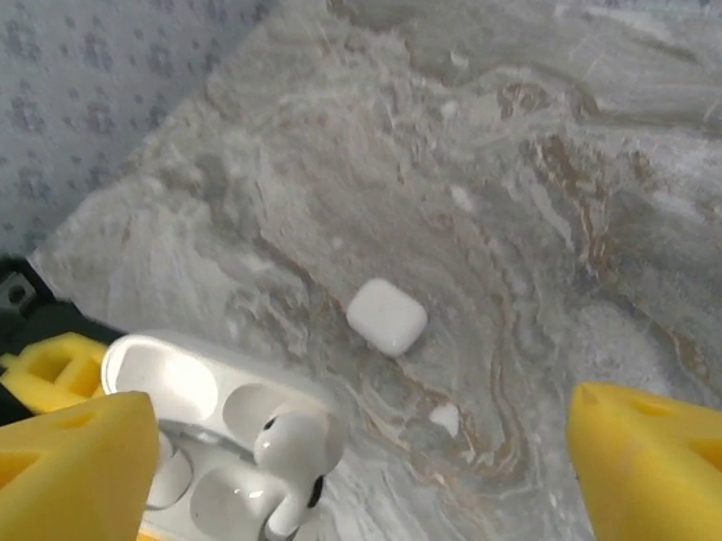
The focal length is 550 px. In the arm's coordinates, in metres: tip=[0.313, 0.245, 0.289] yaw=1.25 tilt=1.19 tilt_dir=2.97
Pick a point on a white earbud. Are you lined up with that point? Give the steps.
White earbud: at (290, 451)
Spot straight below the gripper: below the image
Offset right in the image ≈ -0.023 m
Offset up in the image ≈ 0.002 m
Image right, in the arm's axes = (cos(yaw), sin(yaw)) = (cos(1.25), sin(1.25)) = (0.315, 0.949)
Image up, in the arm's axes = (-sin(yaw), cos(yaw)) = (-0.949, 0.315)
Move = offset right × image right + offset up × image up = -0.023 × (0.315, 0.949) + 0.002 × (-0.949, 0.315) = (-0.009, -0.021) m
Goal = tip + move = (0.313, 0.245) + (-0.009, -0.021) = (0.304, 0.224) m
Length of the move = √((-0.009)² + (-0.021)²) = 0.023 m
Lined up (within 0.02 m)? 0.023 ≥ 0.02, so no
